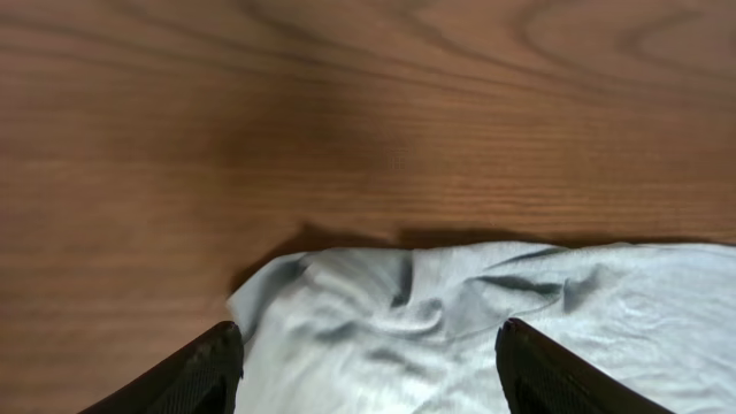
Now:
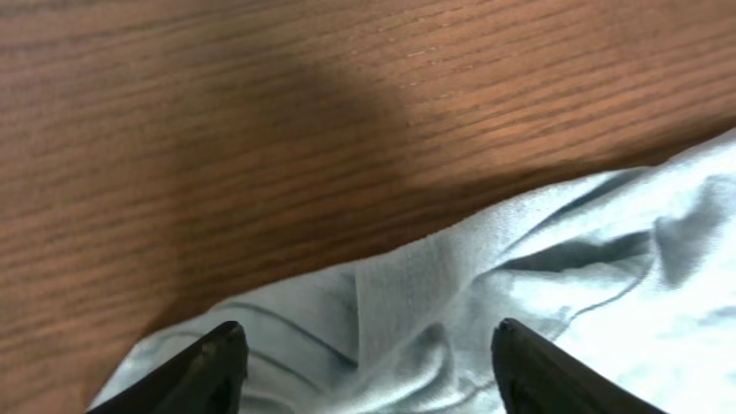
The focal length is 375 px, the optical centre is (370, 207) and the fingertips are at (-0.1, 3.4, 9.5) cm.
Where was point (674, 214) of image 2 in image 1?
[576, 278]
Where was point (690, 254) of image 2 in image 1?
[578, 300]
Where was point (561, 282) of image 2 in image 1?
[512, 295]
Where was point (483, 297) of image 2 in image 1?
[468, 291]
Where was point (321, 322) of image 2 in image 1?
[387, 277]
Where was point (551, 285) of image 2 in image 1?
[506, 295]
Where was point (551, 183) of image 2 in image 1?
[519, 240]
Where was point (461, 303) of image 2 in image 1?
[455, 291]
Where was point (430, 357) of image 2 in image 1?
[434, 314]
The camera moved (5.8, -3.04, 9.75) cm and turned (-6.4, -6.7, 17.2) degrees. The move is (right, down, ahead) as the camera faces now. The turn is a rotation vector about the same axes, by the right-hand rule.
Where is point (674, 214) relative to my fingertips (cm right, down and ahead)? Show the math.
Same point in image 1: (576, 278)
Lens distortion: small
With the camera's turn undone = (576, 278) rotated by (6.4, 6.7, -17.2) degrees = (642, 165)
Parallax in y = 165 - 214 = -49 px
Pixels from centre = 165 - 207 = -42 px
Depth = (focal length · move down - pixels from centre · move ahead) / parallax = (375 · (-3.04) - (-42) · 9.75) / (-49) = (-1140 - (-409.5)) / (-49) = -730.5 / (-49) = 14.9 cm
Right of the camera = (x - centre x) · depth / focal length = (674 - 370) · 14.9 / 375 = 12.1 cm
Down from the camera = (y - centre y) · depth / focal length = (214 - 207) · 14.9 / 375 = 0.3 cm
From the fingertips = (right, down, depth) - fingertips = (12.1, 0.3, 14.9) - (-0.1, 3.4, 9.5) = (12.2, -3.1, 5.4) cm
Between the fingers? no
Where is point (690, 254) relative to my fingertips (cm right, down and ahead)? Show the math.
Same point in image 1: (578, 300)
Lens distortion: small
With the camera's turn undone = (578, 300) rotated by (6.4, 6.7, -17.2) degrees = (650, 186)
Parallax in y = 186 - 254 = -68 px
Pixels from centre = 186 - 207 = -21 px
Depth = (focal length · move down - pixels from centre · move ahead) / parallax = (375 · (-3.04) - (-21) · 9.75) / (-68) = (-1140 - (-204.75)) / (-68) = -935.25 / (-68) = 13.8 cm
Right of the camera = (x - centre x) · depth / focal length = (690 - 370) · 13.8 / 375 = 11.8 cm
Down from the camera = (y - centre y) · depth / focal length = (254 - 207) · 13.8 / 375 = 1.7 cm
From the fingertips = (right, down, depth) - fingertips = (11.8, 1.7, 13.8) - (-0.1, 3.4, 9.5) = (11.9, -1.7, 4.3) cm
Between the fingers? no
